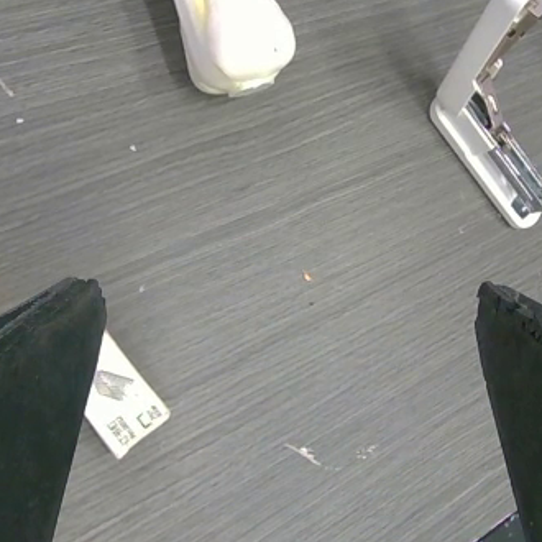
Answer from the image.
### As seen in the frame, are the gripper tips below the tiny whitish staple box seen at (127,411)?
no

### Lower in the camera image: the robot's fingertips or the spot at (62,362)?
the spot at (62,362)

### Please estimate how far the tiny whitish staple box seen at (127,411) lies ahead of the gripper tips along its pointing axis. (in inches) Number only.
1.6

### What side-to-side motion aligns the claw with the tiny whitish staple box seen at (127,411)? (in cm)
7.8 left

